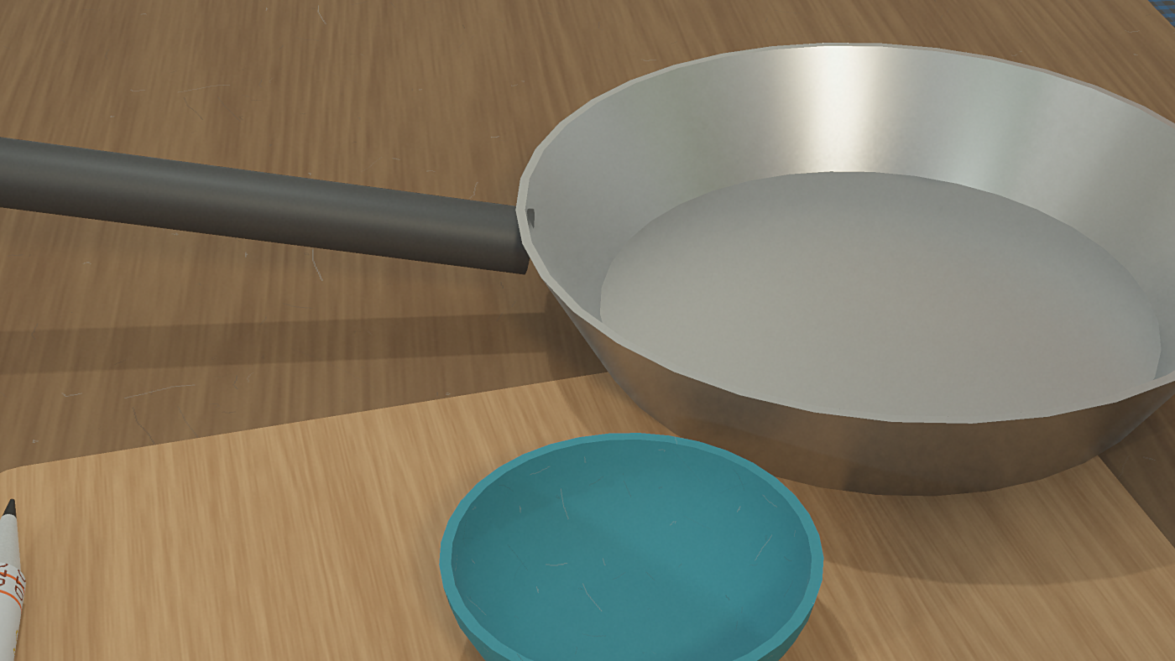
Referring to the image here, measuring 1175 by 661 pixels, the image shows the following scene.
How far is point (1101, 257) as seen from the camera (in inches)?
23.67

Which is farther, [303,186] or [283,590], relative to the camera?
[303,186]

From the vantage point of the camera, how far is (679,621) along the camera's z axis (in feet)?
1.48

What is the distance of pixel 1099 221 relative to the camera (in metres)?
0.61

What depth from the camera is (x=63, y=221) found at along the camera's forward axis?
0.64m

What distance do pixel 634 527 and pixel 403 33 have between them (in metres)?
0.37

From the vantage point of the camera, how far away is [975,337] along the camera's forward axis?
0.56 m

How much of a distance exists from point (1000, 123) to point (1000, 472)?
0.19 metres

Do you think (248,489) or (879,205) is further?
(879,205)

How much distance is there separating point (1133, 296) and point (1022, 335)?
1.89 inches

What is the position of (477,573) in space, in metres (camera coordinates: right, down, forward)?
(-0.029, 0.064, 0.448)

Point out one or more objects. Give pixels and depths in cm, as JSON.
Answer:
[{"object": "pan", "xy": [790, 253], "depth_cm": 60.4}]

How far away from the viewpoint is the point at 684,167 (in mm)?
636

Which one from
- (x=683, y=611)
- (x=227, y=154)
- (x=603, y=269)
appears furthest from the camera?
(x=227, y=154)

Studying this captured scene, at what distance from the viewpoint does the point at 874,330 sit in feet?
1.85

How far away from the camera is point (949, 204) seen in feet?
2.08

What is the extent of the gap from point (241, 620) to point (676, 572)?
118mm

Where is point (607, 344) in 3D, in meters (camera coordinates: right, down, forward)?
(0.006, 0.004, 0.499)
